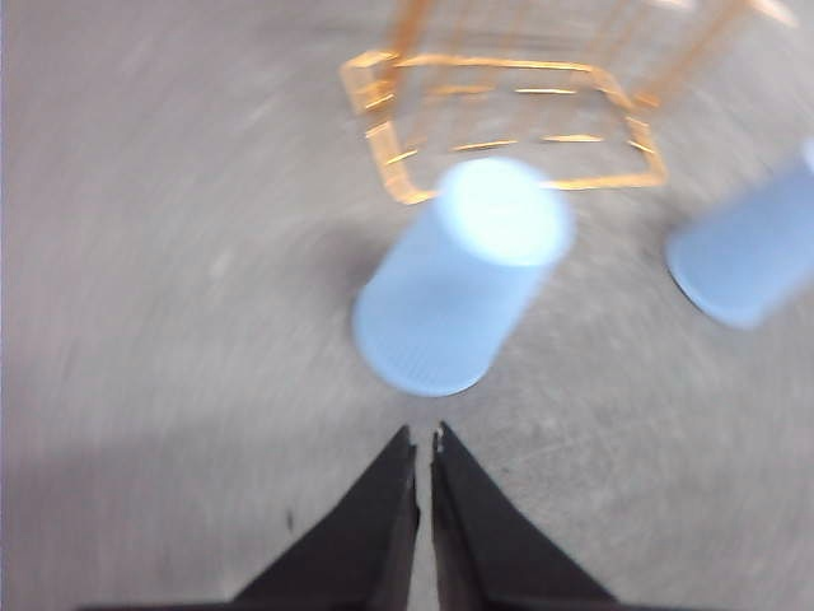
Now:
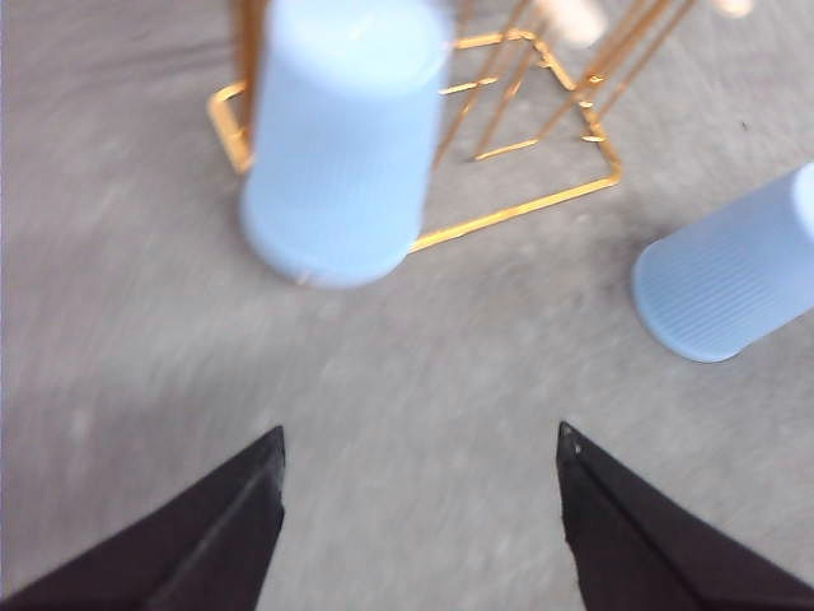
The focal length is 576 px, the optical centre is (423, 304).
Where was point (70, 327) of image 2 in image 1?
[224, 195]
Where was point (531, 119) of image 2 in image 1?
[589, 123]
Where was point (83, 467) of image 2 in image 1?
[224, 294]
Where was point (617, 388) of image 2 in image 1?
[653, 329]
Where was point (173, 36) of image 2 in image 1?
[319, 17]
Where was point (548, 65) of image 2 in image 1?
[605, 89]
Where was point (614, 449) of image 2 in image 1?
[650, 373]
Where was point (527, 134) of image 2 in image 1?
[585, 132]
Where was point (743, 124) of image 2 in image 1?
[761, 159]
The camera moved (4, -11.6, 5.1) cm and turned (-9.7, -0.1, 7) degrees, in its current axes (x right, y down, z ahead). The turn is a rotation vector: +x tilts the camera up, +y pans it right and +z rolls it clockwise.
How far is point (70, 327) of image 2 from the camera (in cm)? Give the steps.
In image 1: (224, 195)
Lens distortion: small
Corrected for the turn = (224, 195) rotated by (9.7, 0.1, -7) degrees = (198, 117)
Disparity in y = 117 − 327 = -210 px
Pixels from centre = 117 − 304 = -187 px
Depth = (focal length × move down − pixels from centre × move ahead) ÷ disparity = (576 × (-11.6) − (-187) × 5.1) ÷ (-210) = (-6681.6 − (-953.7)) ÷ (-210) = -5727.9 ÷ (-210) = 27.3 cm
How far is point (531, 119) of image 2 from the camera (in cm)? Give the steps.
In image 1: (589, 123)
Lens distortion: small
Corrected for the turn = (589, 123) rotated by (9.7, 0.1, -7) degrees = (571, -12)
Disparity in y = -12 − 119 = -131 px
Pixels from centre = -12 − 304 = -316 px
Depth = (focal length × move down − pixels from centre × move ahead) ÷ disparity = (576 × (-11.6) − (-316) × 5.1) ÷ (-131) = (-6681.6 − (-1611.6)) ÷ (-131) = -5070 ÷ (-131) = 38.7 cm
